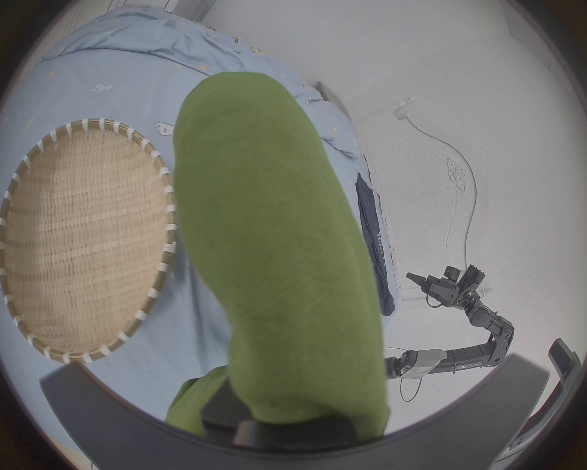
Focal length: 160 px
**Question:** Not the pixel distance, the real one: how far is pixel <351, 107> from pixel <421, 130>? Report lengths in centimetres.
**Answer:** Roughly 82.4 centimetres.

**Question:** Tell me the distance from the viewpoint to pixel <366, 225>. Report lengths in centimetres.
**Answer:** Roughly 72.0 centimetres.

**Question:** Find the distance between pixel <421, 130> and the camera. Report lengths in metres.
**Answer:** Roughly 0.785 metres.

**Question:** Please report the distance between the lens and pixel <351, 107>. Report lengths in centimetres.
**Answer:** Roughly 129.5 centimetres.

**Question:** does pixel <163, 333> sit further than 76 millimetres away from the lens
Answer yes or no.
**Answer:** Yes.

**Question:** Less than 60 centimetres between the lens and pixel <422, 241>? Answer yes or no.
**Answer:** No.

